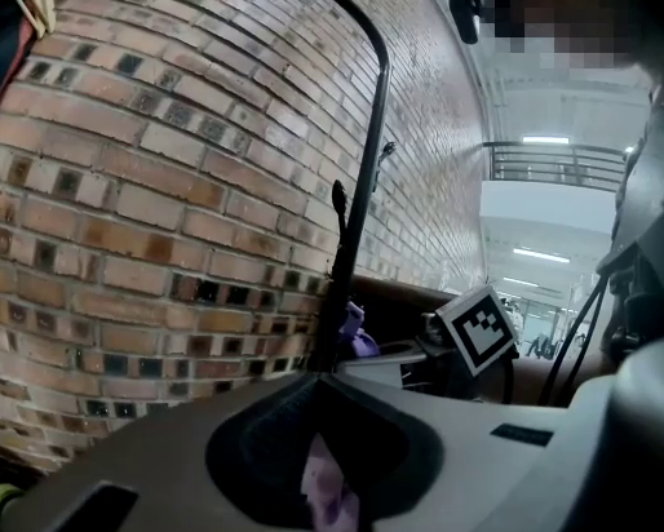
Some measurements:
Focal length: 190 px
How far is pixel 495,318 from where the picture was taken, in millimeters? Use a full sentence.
The camera is separated from pixel 495,318 by 159 mm.
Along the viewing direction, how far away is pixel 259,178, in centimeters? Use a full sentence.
Pixel 259,178 has a depth from the camera of 38.4 cm.
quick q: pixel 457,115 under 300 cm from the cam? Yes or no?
yes
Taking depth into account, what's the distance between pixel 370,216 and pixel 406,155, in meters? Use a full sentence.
Measured in 3D, the distance from pixel 370,216 to pixel 406,155 is 0.401 m.
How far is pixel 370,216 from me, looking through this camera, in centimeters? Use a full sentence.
From the viewpoint of this photo, pixel 370,216 is 67.0 cm away.
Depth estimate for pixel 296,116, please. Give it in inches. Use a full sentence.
Measured from the camera, pixel 296,116 is 16.3 in away.
